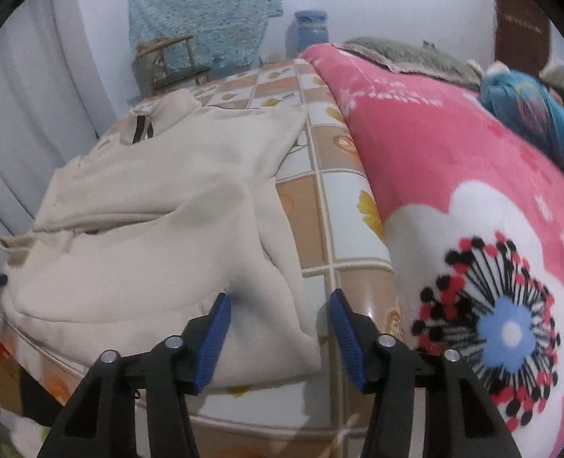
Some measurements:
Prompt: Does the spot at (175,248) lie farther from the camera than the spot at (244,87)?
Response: no

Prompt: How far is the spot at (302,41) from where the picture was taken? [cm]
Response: 140

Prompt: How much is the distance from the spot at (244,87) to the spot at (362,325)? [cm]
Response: 54

